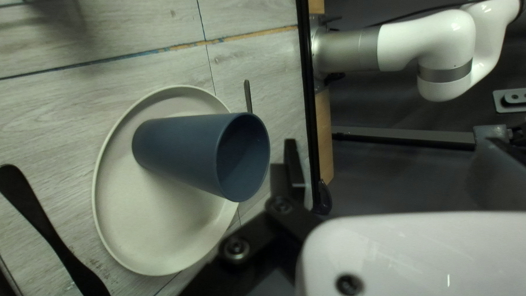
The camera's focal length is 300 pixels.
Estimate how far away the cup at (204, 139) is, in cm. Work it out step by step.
Actual size ≈ 7.5 cm
Opposite edges: (188, 184), (214, 114)
Size in the image = √((214 − 188)² + (184 − 114)²) = 75 px
Distance from the camera = focal length × actual size / size in the image = 300 × 7.5 / 75 = 30.0 cm
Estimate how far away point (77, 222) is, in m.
0.312
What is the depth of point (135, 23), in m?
0.343
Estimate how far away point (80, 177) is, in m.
0.311
